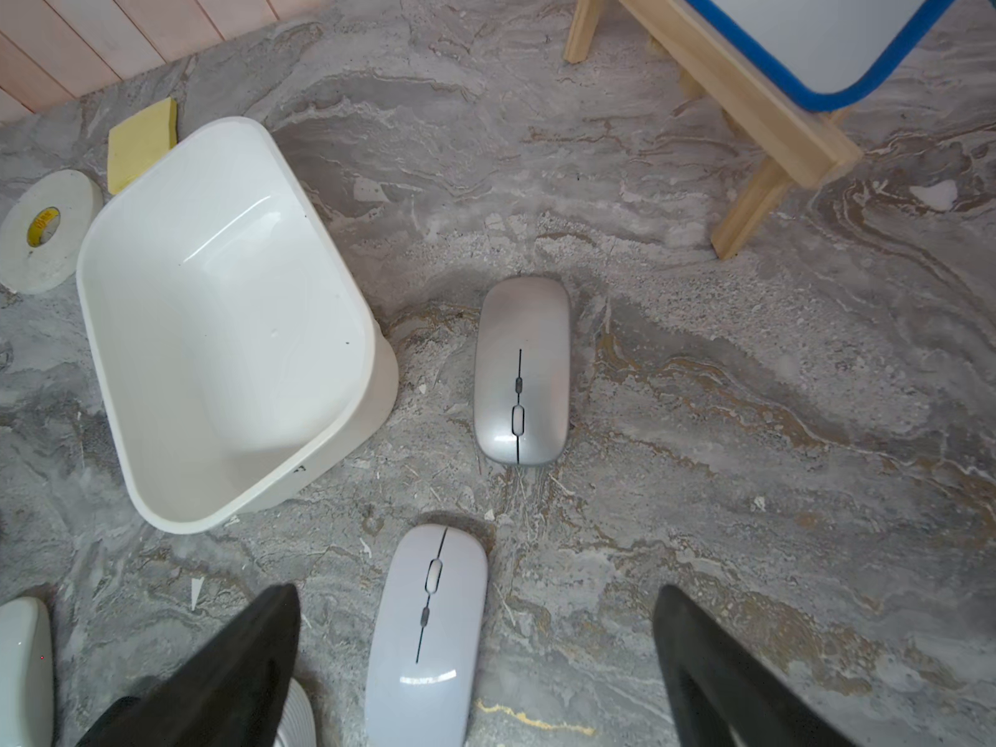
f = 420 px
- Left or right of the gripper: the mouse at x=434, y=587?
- Left
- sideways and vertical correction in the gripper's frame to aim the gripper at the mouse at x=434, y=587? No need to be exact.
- Left by 2 centimeters, down by 12 centimeters
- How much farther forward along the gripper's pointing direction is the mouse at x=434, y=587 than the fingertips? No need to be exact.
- 9 centimeters
